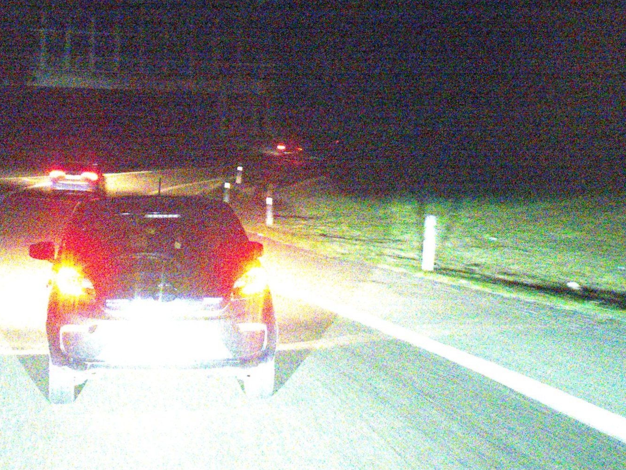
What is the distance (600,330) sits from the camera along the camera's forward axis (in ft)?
57.6

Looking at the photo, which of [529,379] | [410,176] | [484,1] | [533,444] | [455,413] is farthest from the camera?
[410,176]

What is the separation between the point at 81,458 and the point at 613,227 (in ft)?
102

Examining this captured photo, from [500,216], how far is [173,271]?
119 ft

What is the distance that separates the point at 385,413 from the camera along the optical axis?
11.0 m

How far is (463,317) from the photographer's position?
19049 millimetres

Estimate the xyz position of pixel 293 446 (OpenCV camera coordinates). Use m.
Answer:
(-0.12, 1.26, 9.57)

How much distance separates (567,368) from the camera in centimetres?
1373

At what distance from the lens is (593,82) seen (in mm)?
45959

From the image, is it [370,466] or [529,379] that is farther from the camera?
[529,379]

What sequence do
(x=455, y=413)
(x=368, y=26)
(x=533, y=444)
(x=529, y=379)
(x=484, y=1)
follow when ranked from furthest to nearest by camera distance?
(x=368, y=26)
(x=484, y=1)
(x=529, y=379)
(x=455, y=413)
(x=533, y=444)

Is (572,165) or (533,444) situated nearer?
(533,444)

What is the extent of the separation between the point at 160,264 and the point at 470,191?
138 ft

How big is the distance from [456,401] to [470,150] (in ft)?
133

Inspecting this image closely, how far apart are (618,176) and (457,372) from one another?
37.2 metres

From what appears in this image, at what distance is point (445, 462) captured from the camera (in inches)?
356

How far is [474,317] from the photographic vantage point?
18921 millimetres

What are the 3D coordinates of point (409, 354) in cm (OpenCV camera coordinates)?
(89, 109, 1475)

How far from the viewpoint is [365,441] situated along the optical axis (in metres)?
9.80

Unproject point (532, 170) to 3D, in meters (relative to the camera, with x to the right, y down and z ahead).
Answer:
(7.11, -2.06, 51.97)

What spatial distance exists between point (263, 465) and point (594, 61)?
1634 inches

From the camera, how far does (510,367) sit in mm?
13694

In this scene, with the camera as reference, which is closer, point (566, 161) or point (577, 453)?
point (577, 453)
